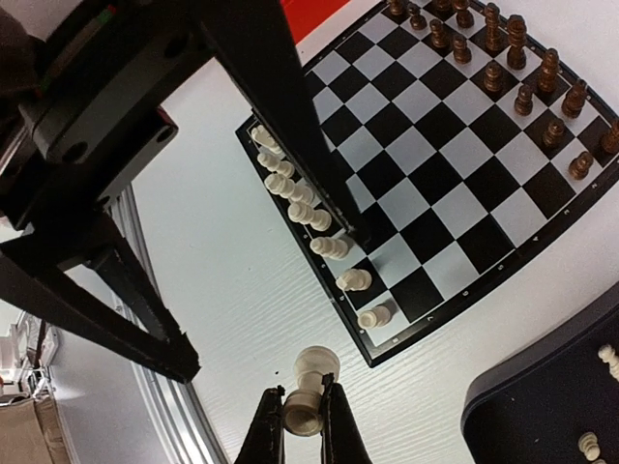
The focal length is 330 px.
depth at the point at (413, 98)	256 millimeters.
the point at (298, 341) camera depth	296 millimeters.
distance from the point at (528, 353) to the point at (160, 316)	224 millimeters.
